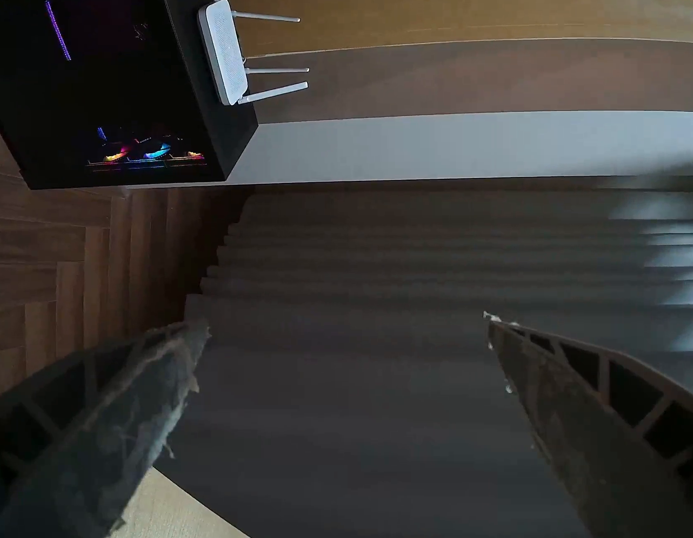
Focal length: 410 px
Is it the black computer case @ (x=90, y=75) or the pleated curtain @ (x=406, y=381) that's farther from the camera?
the pleated curtain
Out of the spot at (x=323, y=29) and the spot at (x=486, y=480), which is closer in?
the spot at (x=486, y=480)
Distance of the pleated curtain @ (x=406, y=381) relative to the spot at (x=4, y=367) in centimeters?
~115 cm
From the camera, how far is the spot at (x=574, y=210) in centimeters?
~193 cm
distance camera the spot at (x=472, y=448)
I need it in centimeters.
~123 cm
Which of the spot at (x=4, y=367) or the spot at (x=267, y=328) is the shorter distance from the camera?
the spot at (x=4, y=367)
What's the depth of the spot at (x=153, y=274) in this frame in centimeters?
~151 cm
Estimate the real-world distance between the black computer case @ (x=90, y=75) and the spot at (x=574, y=210). I need it in centimeters.
~206 cm
